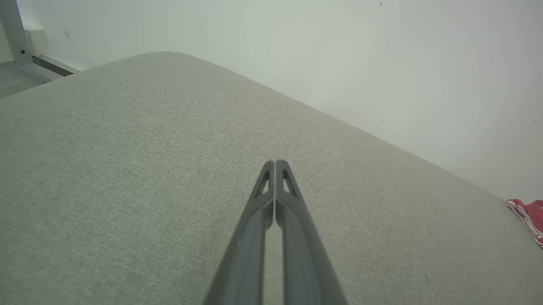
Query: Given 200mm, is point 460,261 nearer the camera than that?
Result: No.
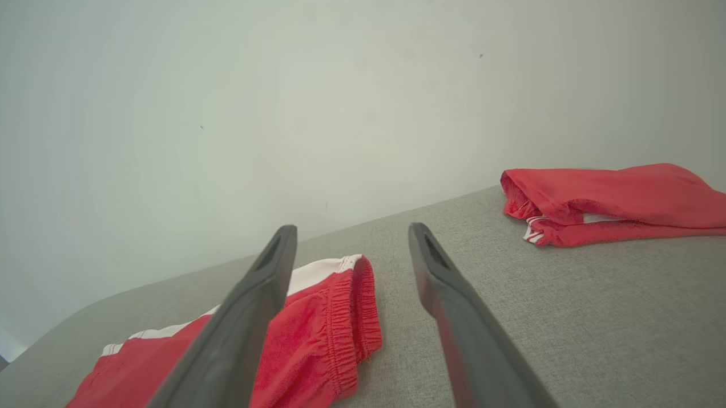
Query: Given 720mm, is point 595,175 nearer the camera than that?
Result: Yes.
